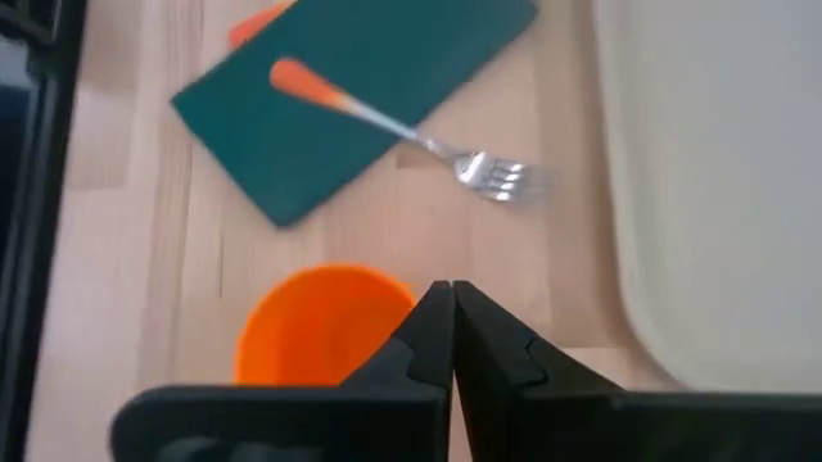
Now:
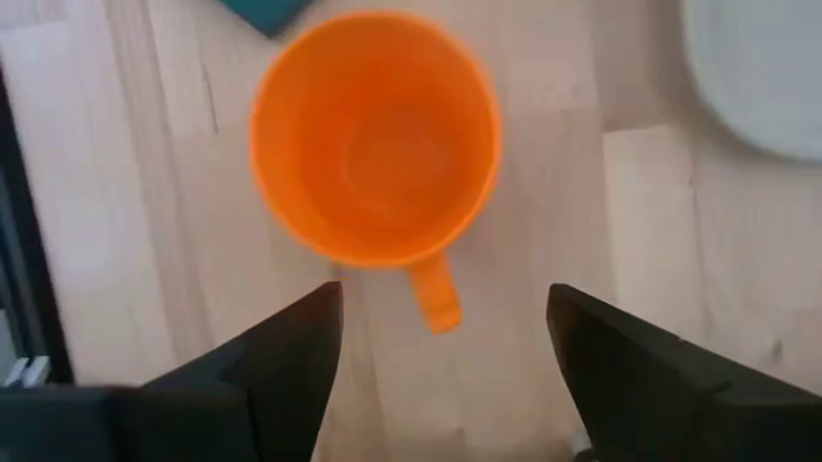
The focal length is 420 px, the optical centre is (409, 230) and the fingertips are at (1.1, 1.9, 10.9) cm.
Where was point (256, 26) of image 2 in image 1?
[271, 218]
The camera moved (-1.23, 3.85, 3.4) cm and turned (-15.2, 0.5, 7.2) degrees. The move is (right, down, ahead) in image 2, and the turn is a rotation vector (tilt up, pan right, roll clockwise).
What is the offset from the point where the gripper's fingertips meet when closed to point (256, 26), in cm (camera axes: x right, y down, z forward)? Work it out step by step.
Match in image 1: (271, 218)
Lens distortion: small
With the camera's turn undone = (271, 218) rotated by (15.2, -0.5, -7.2) degrees = (254, 122)
Disparity in y = 122 − 26 = 96 px
Pixels from centre = 122 − 230 = -108 px
Depth = (focal length × move down − pixels from centre × move ahead) ÷ disparity = (420 × 3.85 − (-108) × 3.4) ÷ 96 = (1617 − (-367.2)) ÷ 96 = 1984.2 ÷ 96 = 20.7 cm
Right of the camera ≈ -7.6 cm
Down from the camera ≈ -10.2 cm
From the fingertips = (right, down, depth) − fingertips = (-7.6, -10.2, 20.7) − (1.1, 1.9, 10.9) = (-8.7, -12.1, 9.8) cm
Would the fingertips close on that exact spot? no
